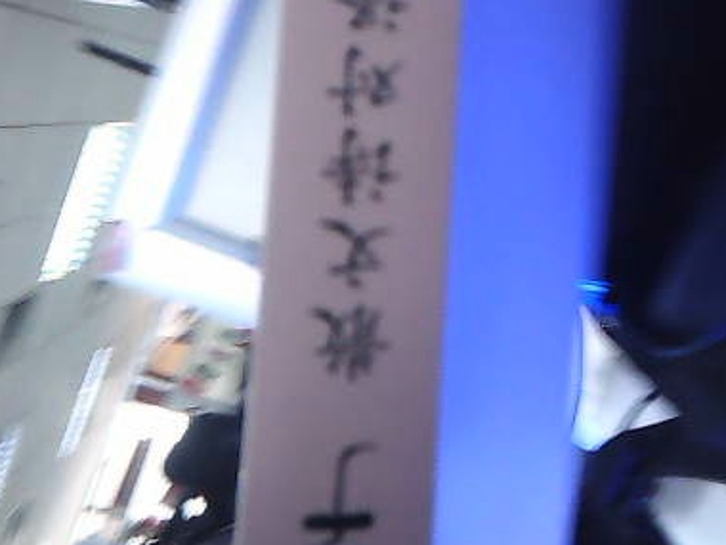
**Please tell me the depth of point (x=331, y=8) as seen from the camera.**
7.3 centimeters

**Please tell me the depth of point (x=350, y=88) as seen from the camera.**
7.3 centimeters

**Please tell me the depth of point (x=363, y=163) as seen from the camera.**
7.4 centimeters

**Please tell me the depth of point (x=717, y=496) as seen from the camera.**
51.6 centimeters

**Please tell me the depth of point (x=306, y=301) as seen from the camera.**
7.4 centimeters

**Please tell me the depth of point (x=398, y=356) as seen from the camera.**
7.4 centimeters

